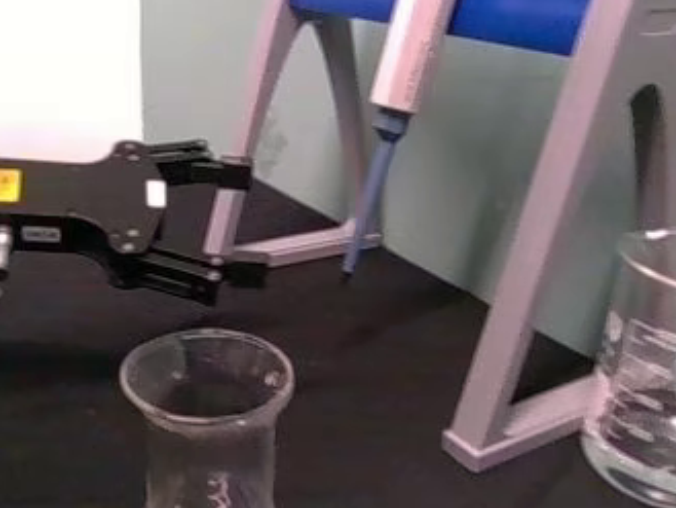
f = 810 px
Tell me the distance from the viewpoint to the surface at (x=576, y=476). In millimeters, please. 427 mm.
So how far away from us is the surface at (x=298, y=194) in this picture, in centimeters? 82.9 cm.
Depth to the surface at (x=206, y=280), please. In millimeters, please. 375 mm.
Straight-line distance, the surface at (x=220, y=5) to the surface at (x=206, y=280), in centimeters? 58.5 cm.
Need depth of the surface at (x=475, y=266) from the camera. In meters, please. 0.631 m.
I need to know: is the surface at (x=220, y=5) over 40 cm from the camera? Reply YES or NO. YES.
